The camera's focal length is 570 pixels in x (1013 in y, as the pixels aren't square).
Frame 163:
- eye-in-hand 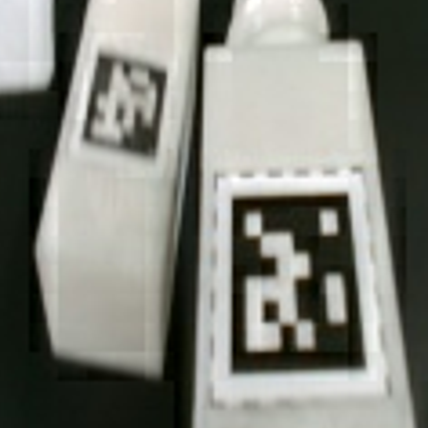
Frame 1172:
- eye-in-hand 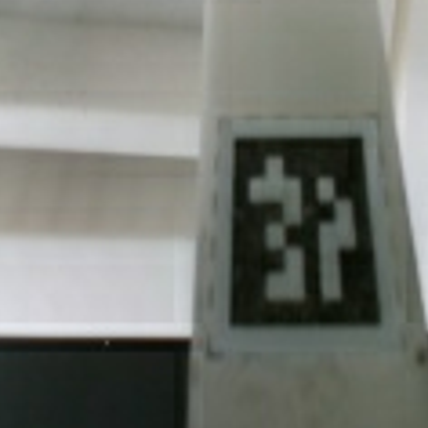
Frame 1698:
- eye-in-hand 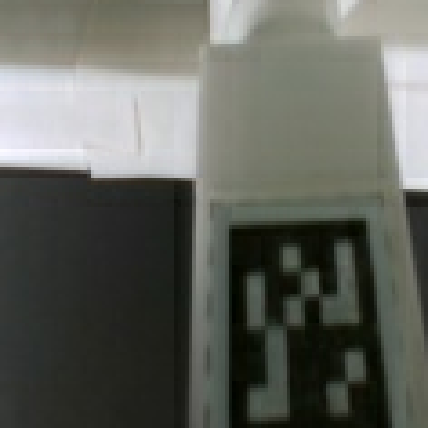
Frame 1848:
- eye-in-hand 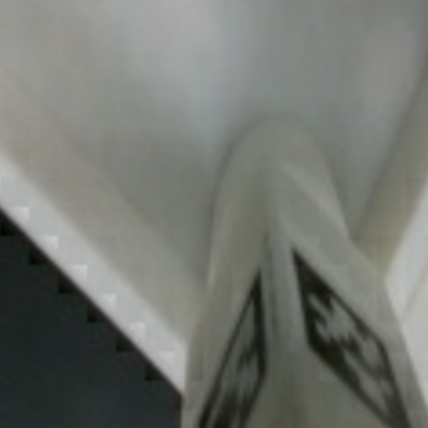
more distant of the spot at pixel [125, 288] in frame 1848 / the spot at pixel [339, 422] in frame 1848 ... The spot at pixel [125, 288] in frame 1848.
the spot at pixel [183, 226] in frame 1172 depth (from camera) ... 161 millimetres.
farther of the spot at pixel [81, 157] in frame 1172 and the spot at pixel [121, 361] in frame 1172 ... The spot at pixel [121, 361] in frame 1172.
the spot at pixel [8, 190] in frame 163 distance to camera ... 183 millimetres.
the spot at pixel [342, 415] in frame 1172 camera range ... 69 millimetres.
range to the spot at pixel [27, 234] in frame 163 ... 178 millimetres.
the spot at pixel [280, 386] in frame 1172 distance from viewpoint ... 71 millimetres.
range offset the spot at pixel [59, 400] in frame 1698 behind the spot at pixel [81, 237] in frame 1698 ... 40 millimetres.
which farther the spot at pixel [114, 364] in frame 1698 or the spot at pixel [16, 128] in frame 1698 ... The spot at pixel [114, 364] in frame 1698.
